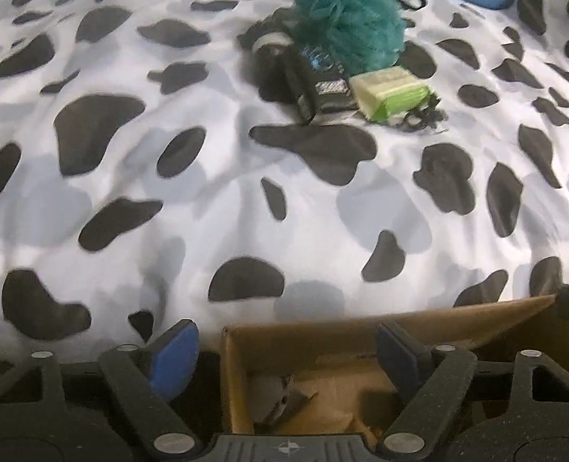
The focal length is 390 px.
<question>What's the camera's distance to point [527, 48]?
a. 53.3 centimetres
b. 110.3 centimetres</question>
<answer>a</answer>
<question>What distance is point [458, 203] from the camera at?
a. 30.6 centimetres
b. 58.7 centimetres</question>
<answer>a</answer>
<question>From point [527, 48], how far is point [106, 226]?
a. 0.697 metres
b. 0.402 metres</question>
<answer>a</answer>
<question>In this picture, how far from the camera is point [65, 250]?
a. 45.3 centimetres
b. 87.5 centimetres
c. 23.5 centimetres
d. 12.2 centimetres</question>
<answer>c</answer>
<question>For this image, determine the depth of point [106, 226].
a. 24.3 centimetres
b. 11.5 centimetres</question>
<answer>a</answer>
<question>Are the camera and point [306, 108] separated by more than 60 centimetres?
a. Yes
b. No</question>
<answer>b</answer>
